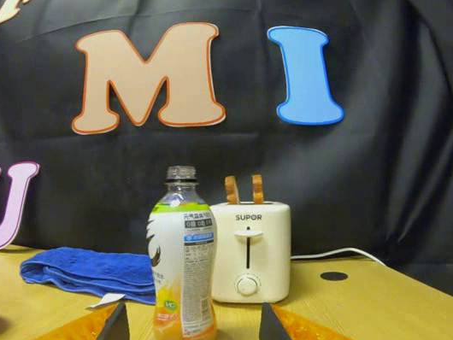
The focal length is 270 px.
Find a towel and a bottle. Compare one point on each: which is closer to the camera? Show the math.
Towel: pixel (91, 272), depth ~ 48.0 cm
Bottle: pixel (183, 220), depth ~ 22.8 cm
Depths: 22.8 < 48.0
Closer: bottle
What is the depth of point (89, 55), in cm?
61.1
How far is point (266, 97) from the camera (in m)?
0.624
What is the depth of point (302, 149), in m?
0.634
